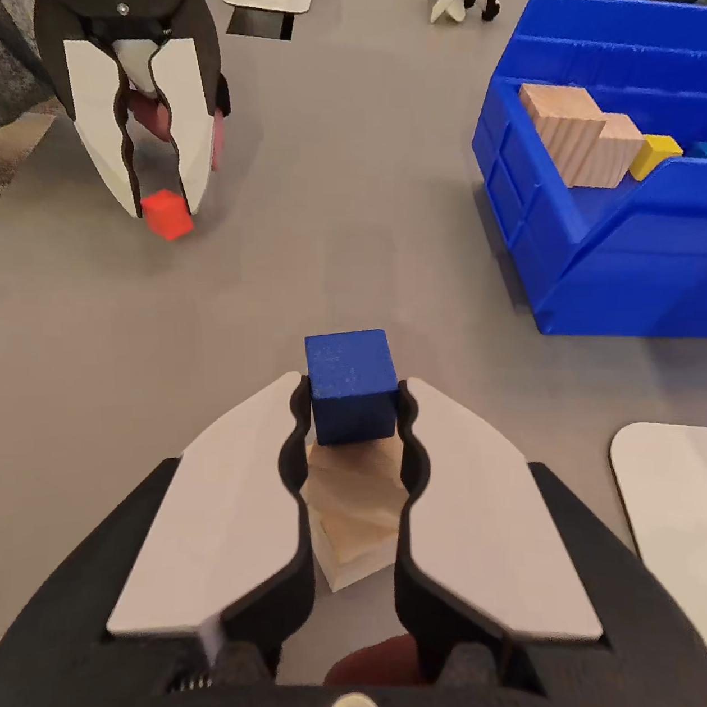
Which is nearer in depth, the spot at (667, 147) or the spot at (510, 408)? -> the spot at (510, 408)
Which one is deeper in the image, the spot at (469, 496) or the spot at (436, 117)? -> the spot at (436, 117)
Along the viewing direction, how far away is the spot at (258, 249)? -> 34.3 centimeters
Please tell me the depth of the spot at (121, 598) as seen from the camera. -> 6.3 centimeters
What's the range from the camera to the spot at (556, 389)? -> 28.4 centimeters
